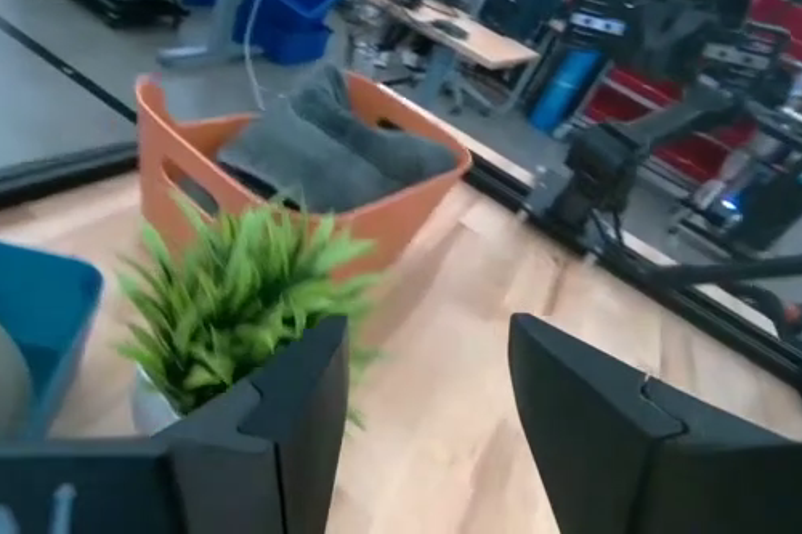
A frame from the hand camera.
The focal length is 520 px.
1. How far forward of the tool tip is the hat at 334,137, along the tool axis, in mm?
About 339 mm.
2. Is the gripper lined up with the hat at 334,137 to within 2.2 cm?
Nope.
